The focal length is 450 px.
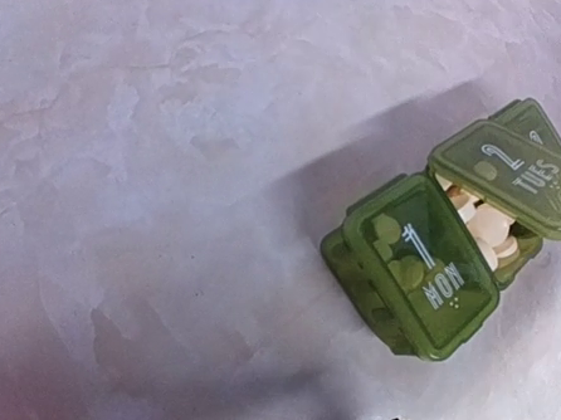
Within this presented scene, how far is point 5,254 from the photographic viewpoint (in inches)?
3.73

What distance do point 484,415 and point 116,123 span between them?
0.452ft

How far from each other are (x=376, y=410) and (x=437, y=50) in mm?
125

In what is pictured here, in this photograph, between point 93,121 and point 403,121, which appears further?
point 403,121

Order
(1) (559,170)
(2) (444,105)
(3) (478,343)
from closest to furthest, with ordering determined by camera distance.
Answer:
(1) (559,170) → (3) (478,343) → (2) (444,105)

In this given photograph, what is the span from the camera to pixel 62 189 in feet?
0.34

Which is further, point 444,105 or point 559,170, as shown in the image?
point 444,105

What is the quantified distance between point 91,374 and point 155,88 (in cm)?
7.6

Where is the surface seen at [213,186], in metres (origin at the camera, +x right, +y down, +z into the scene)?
(-0.017, -0.006, 0.114)

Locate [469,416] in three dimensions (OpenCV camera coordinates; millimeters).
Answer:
(57, 63, 116)

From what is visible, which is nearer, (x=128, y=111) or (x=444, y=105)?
(x=128, y=111)

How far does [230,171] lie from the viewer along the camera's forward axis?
117 mm

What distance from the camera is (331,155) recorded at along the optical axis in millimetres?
126

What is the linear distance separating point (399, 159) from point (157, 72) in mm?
76

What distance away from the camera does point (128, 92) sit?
0.376ft

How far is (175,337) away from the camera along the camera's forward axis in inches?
4.00

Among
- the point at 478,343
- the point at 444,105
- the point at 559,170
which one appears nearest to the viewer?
the point at 559,170

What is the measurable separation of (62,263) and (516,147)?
117 millimetres

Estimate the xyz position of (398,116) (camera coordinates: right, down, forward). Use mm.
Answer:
(38, -30, 137)

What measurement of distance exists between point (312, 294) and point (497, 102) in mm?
106

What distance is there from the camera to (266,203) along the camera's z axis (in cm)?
11.7

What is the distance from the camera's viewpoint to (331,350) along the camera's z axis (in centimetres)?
11.1

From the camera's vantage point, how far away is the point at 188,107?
0.388ft
